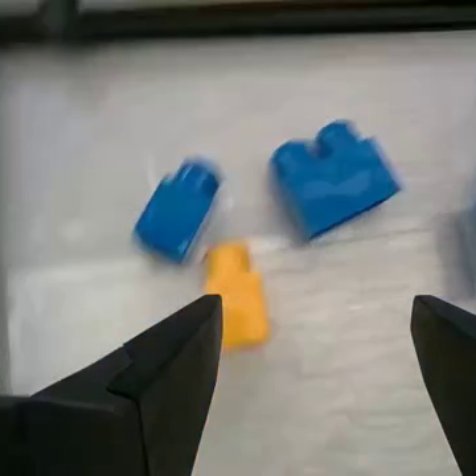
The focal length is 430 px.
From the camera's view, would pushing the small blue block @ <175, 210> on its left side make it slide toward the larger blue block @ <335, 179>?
yes
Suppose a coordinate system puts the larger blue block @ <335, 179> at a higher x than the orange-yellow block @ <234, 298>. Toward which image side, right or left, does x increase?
right
